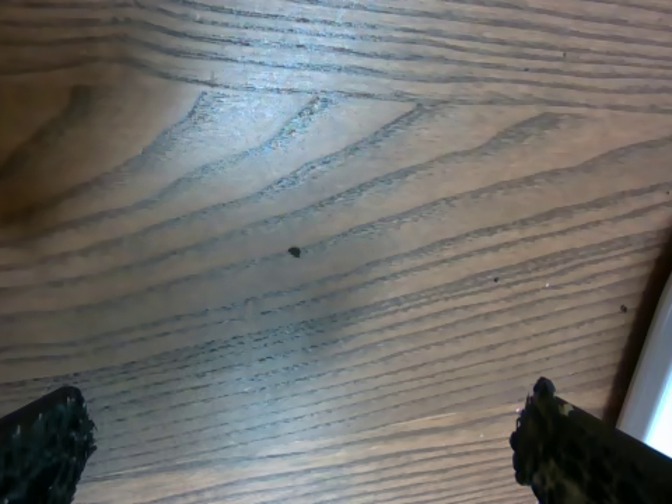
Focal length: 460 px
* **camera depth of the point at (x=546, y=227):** 17.4 cm
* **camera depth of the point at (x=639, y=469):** 6.8 cm
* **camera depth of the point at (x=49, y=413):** 7.9 cm
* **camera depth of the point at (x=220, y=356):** 14.4 cm
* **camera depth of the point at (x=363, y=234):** 14.8 cm
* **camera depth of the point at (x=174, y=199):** 12.5 cm
